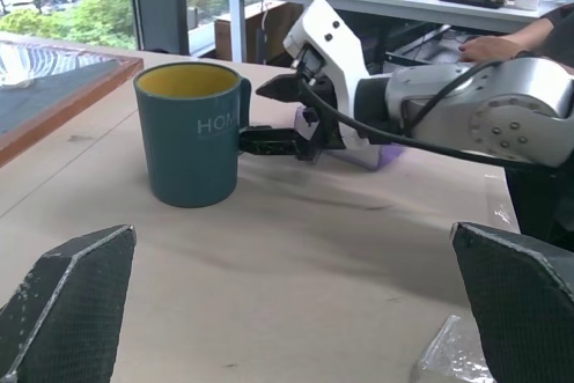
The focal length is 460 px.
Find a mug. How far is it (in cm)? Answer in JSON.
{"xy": [198, 146], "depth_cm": 31.6}
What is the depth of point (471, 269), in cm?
9.5
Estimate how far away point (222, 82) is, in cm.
33.9
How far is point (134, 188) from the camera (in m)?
0.38
